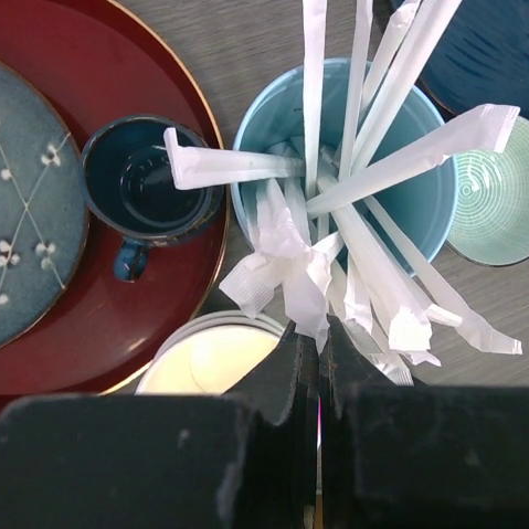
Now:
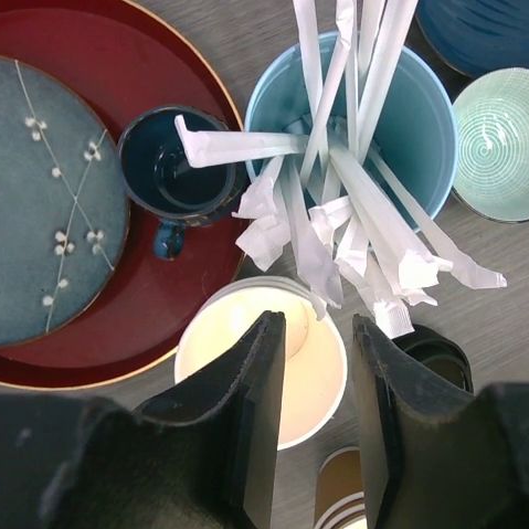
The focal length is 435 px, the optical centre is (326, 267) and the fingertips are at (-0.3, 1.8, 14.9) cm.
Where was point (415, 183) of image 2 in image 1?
[404, 219]
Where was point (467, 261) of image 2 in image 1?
[480, 321]
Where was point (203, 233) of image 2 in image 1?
[169, 255]
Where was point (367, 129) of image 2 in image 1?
[360, 163]
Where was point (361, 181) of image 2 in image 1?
[351, 219]
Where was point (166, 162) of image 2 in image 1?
[133, 175]
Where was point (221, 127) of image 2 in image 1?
[200, 143]
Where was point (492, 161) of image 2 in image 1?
[473, 201]
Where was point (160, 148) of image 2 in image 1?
[129, 159]
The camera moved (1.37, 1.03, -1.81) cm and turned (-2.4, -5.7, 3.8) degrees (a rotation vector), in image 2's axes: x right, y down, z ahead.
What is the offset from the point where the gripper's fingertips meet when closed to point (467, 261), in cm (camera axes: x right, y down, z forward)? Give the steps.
Same point in image 1: (480, 321)
Lens distortion: small
With the camera's turn undone = (480, 321) rotated by (2.4, 5.7, -3.8) degrees = (533, 292)
Disparity in x = 533 - 467 = 66 px
Pixels from centre = 533 - 326 = 207 px
Depth = (focal length * move right - pixels from centre * move ahead) / disparity = (435 * 1.37 - 207 * (-1.81)) / 66 = (595.95 - (-374.67)) / 66 = 970.62 / 66 = 14.7 cm
Right of the camera = (x - centre x) * depth / focal length = (467 - 326) * 14.7 / 435 = 4.8 cm
Down from the camera = (y - centre y) * depth / focal length = (261 - 267) * 14.7 / 435 = -0.2 cm
From the fingertips = (right, down, depth) - fingertips = (4.8, -0.2, 14.7) - (-0.3, 1.8, 14.9) = (5.1, -2.0, -0.2) cm
Would closing now pinch that exact spot? no
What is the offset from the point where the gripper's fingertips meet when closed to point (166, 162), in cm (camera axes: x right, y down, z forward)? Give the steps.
Same point in image 1: (133, 175)
Lens distortion: small
With the camera's turn undone = (133, 175) rotated by (2.4, 5.7, -3.8) degrees = (175, 171)
Disparity in x = 175 - 166 = 9 px, too small to triangulate
Depth by eye: about 33.4 cm
Right of the camera = (x - centre x) * depth / focal length = (166 - 326) * 33.4 / 435 = -12.3 cm
Down from the camera = (y - centre y) * depth / focal length = (162 - 267) * 33.4 / 435 = -8.1 cm
From the fingertips = (right, down, depth) - fingertips = (-12.3, -8.1, 33.4) - (-0.3, 1.8, 14.9) = (-12.0, -9.9, 18.5) cm
Would closing now pinch that exact spot? no
